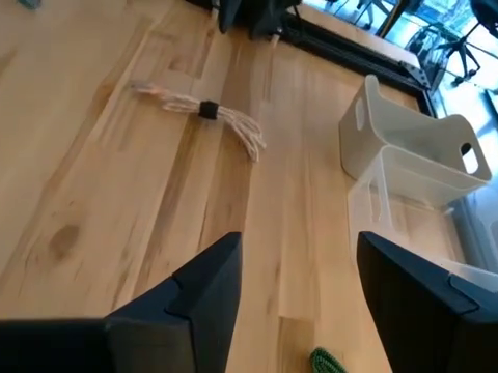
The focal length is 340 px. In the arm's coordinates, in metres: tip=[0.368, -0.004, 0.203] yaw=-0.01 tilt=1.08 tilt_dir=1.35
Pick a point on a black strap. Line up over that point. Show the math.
Black strap: at (208, 112)
Going straight down, the gripper lands at: (190, 368)
Error right in the image ≈ -0.027 m, ignoring height (the point only appears right of the landing spot because of the viewpoint)
Error up in the image ≈ 0.265 m
Image right, in the arm's axes = (cos(yaw), sin(yaw)) = (cos(-0.01), sin(-0.01)) = (1.000, -0.010)
Image up, in the arm's axes = (-sin(yaw), cos(yaw)) = (0.010, 1.000)
Move = error right × image right + error up × image up = -0.027 × (1.000, -0.010) + 0.265 × (0.010, 1.000) = (-0.024, 0.265) m
Target = tip + move = (0.368, -0.004) + (-0.024, 0.265) = (0.344, 0.261) m
Length of the move = √((-0.024)² + 0.265²) = 0.266 m
Lined up before the move (within 0.02 m)? 0.266 ≥ 0.02, so no
